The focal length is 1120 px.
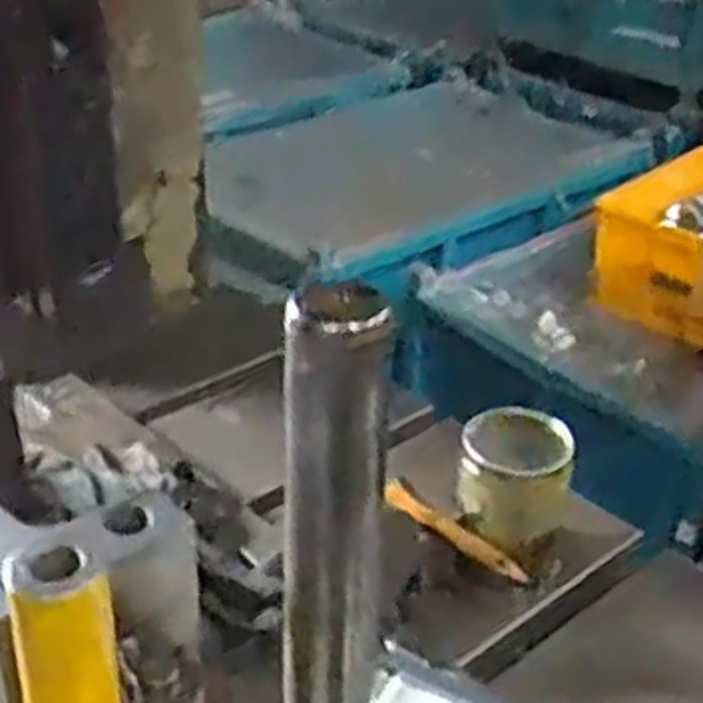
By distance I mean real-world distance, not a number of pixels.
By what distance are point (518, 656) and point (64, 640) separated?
17.64 inches

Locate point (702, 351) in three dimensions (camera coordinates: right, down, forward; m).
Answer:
(0.656, 0.000, 2.087)

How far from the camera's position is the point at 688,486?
6.214 ft

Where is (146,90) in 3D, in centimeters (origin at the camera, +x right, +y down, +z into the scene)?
(-18.9, -24.1, 104.0)

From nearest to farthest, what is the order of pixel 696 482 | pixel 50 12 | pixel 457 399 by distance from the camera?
pixel 50 12 → pixel 696 482 → pixel 457 399

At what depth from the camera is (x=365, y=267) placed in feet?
7.02

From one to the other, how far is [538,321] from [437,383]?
0.780ft

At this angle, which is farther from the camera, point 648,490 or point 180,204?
point 648,490

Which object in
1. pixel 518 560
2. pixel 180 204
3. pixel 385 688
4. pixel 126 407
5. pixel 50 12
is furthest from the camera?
pixel 180 204

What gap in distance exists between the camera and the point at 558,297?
7.368 ft

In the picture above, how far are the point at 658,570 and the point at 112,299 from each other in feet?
1.93

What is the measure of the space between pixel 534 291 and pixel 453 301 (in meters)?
0.17

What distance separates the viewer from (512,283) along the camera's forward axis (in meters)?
2.22

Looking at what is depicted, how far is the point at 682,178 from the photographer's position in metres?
2.36

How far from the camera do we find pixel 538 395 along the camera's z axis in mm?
2072

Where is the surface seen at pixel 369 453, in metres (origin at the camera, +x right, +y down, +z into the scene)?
(0.006, 0.031, 0.345)

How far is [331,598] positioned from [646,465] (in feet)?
5.47

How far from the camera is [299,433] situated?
0.34 metres

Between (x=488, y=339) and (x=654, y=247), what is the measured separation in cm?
35.2

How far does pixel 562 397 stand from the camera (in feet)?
6.74

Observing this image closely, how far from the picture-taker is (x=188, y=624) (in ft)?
1.88

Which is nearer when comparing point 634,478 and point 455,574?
point 455,574
